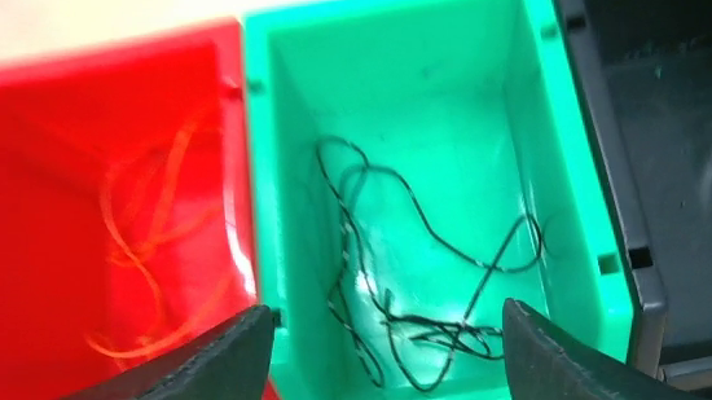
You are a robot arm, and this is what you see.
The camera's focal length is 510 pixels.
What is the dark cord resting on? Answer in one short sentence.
It is resting on the floor of a green bin.
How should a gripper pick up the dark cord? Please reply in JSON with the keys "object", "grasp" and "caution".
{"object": "dark cord in the green bin", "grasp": "pinch a raised or isolated loop between the fingertips and lift slowly", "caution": "the cord is flexible and tangled, so avoid yanking it or catching the bin walls"}
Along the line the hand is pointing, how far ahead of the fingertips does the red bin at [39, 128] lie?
102 millimeters
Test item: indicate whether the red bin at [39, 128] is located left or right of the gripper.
left
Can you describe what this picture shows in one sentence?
A red bin and a green bin sit side by side, the green one holding a tangled dark cord and the red one holding some thin orange-looking strands, with a black bin at the right and dark gripper fingers at the bottom edge.
